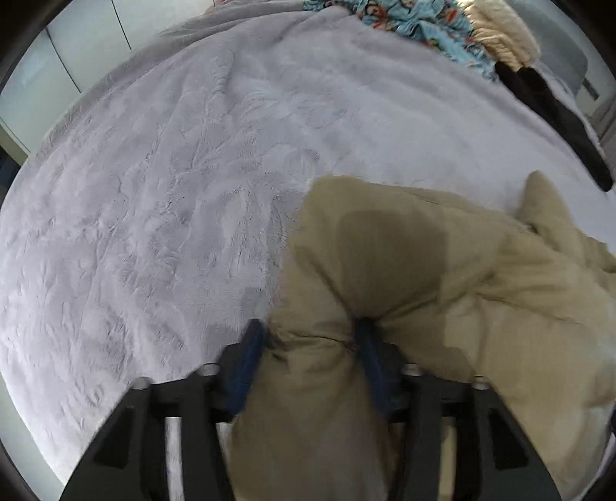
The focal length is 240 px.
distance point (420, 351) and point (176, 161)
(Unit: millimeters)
224 mm
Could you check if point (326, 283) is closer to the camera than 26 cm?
Yes
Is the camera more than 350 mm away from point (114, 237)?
No
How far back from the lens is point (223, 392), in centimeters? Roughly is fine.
7 cm
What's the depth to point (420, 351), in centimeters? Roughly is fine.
10 cm
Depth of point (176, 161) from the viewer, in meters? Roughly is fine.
0.17 m
